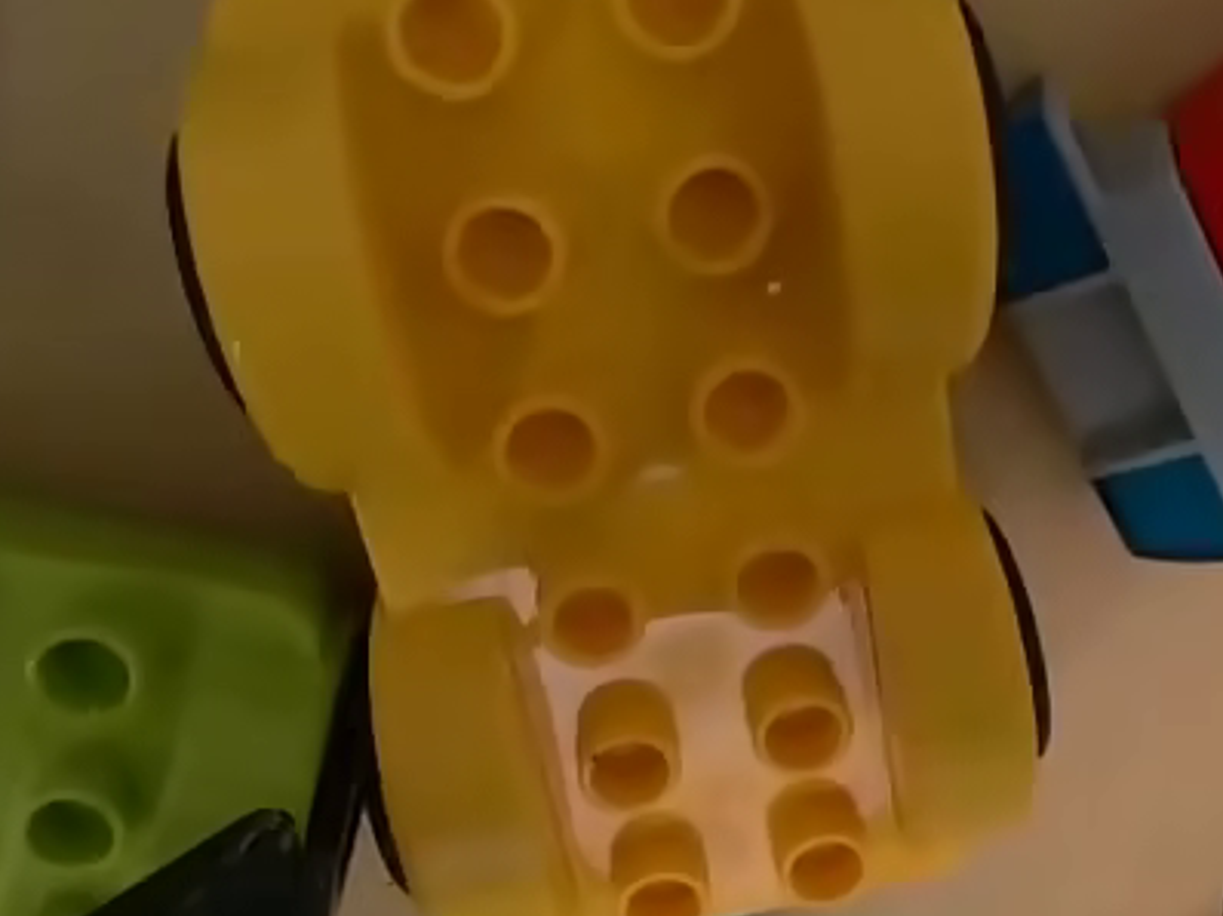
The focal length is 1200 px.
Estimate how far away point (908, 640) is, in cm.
10.5
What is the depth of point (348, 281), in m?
0.081
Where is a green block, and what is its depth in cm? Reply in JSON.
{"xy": [16, 702], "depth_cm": 10.1}
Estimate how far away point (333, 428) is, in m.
0.087
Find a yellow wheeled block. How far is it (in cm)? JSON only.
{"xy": [591, 201], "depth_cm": 9.0}
